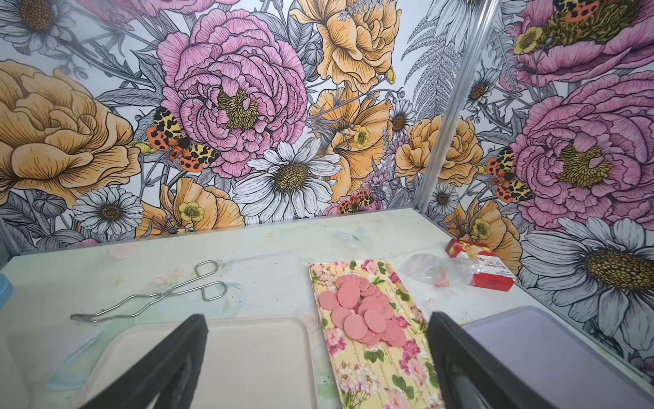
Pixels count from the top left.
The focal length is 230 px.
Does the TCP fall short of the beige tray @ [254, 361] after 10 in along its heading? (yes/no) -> no
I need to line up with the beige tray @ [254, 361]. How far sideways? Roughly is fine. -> About 0.10 m left, I think.
